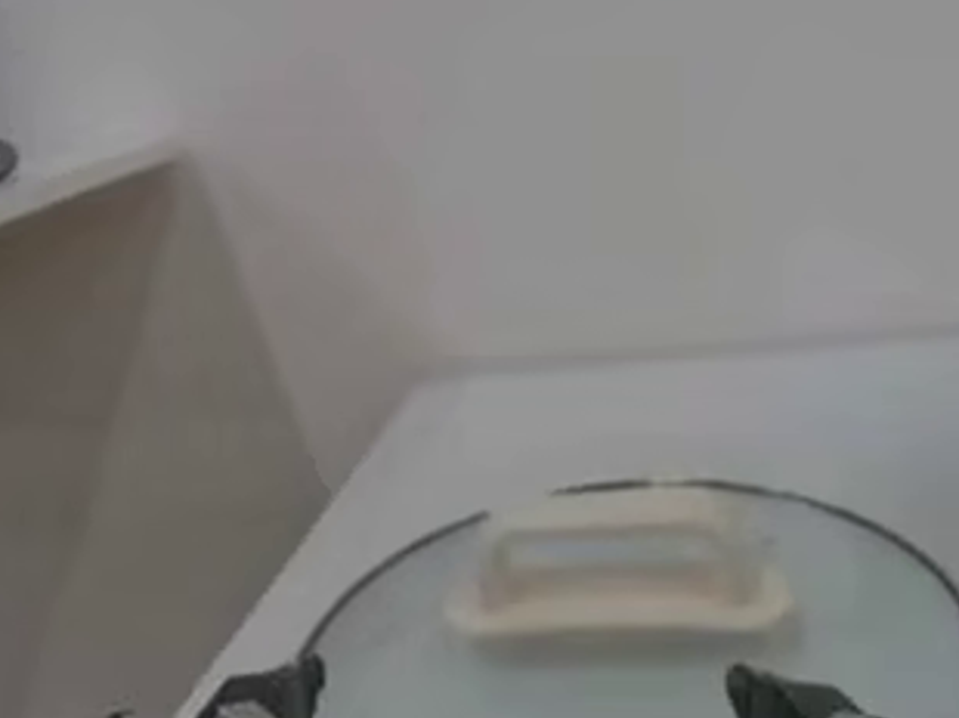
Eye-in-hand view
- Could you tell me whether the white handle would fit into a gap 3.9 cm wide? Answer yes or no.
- no
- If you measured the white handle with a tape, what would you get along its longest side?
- approx. 11 cm
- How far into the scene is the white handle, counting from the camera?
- approx. 41 cm
